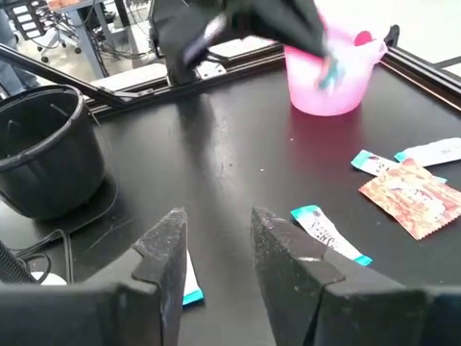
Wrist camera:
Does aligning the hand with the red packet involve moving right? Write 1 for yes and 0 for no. 1
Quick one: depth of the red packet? About 34.1 cm.
